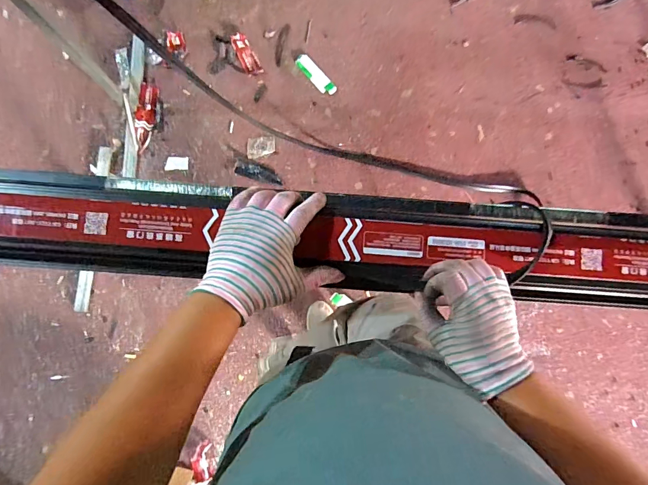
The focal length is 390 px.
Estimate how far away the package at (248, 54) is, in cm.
147.1
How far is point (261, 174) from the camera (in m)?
1.431
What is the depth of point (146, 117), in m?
1.411
